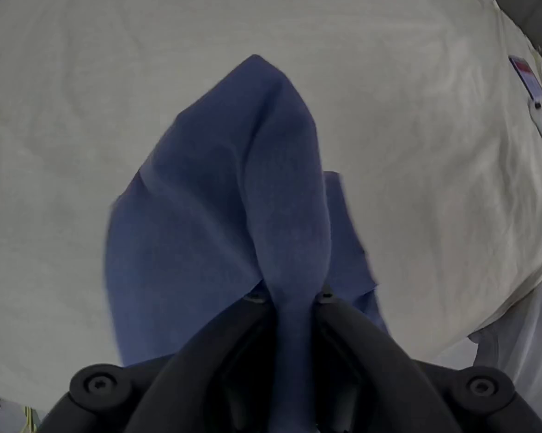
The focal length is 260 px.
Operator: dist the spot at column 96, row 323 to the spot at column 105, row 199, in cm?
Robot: 12.1
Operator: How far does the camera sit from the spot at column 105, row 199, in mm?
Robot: 232
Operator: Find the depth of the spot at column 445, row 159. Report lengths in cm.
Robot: 26.8
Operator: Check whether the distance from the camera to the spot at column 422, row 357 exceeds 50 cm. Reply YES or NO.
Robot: NO
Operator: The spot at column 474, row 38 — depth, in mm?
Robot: 333
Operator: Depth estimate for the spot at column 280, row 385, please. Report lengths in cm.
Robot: 8.9
